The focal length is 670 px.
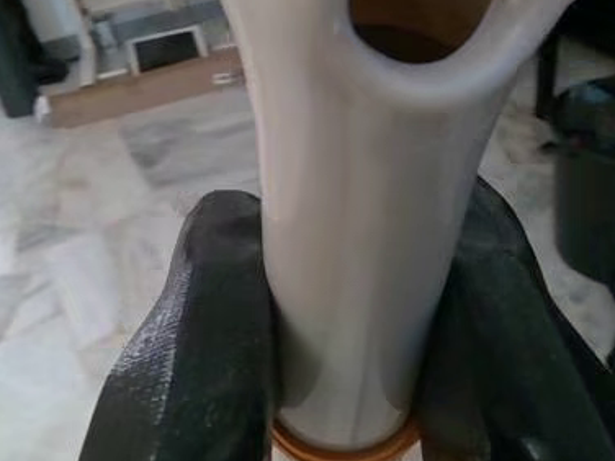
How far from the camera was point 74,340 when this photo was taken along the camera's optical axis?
1191 mm

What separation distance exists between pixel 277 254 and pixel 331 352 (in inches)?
0.53

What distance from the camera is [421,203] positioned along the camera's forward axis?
62 millimetres

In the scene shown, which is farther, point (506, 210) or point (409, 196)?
point (506, 210)

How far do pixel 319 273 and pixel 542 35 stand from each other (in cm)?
3.1

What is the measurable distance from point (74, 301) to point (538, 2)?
130.8 centimetres

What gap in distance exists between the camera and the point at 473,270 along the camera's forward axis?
7.6 centimetres

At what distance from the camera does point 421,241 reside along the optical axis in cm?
6.5

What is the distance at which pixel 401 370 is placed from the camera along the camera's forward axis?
8.0cm

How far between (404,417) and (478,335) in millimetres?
26

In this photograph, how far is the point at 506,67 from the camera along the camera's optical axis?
61mm

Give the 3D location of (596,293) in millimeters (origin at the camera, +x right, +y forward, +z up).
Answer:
(467, 1103, -101)

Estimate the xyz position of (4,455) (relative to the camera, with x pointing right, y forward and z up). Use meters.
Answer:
(-0.463, 1.027, -0.343)

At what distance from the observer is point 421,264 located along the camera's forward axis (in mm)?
68

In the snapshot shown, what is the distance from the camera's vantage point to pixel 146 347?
2.71 inches

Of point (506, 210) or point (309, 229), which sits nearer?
point (309, 229)

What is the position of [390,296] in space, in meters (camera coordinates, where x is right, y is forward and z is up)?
(0.008, 0.069, -0.007)

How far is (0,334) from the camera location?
123.0cm

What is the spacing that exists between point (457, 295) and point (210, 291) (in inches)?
1.07
